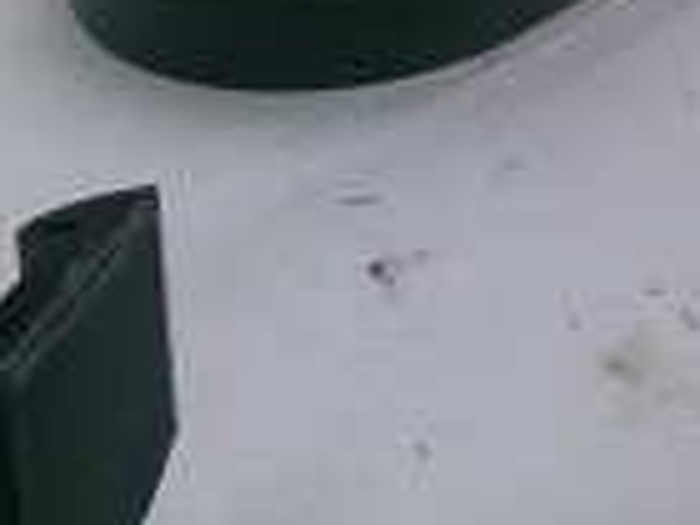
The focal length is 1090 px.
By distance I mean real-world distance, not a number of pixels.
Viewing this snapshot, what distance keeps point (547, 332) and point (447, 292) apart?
0.02m

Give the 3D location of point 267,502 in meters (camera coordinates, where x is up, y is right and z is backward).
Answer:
(-0.039, -0.013, -0.177)

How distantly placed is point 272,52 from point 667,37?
0.315 ft

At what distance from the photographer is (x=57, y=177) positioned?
0.814 ft

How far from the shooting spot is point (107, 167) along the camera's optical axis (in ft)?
0.81

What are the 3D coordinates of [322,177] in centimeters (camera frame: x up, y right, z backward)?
(1.9, -0.6, -23.7)

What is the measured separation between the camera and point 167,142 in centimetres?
25.3

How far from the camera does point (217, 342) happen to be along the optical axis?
8.05 inches

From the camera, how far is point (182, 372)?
0.656ft

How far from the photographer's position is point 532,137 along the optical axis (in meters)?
0.24

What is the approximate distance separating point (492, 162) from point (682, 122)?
0.04 metres

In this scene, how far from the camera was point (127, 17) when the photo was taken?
26.5cm

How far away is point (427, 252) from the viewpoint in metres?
0.21

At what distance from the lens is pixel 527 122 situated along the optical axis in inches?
9.53

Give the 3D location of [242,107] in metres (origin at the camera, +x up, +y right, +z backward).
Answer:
(0.037, -0.025, -0.259)
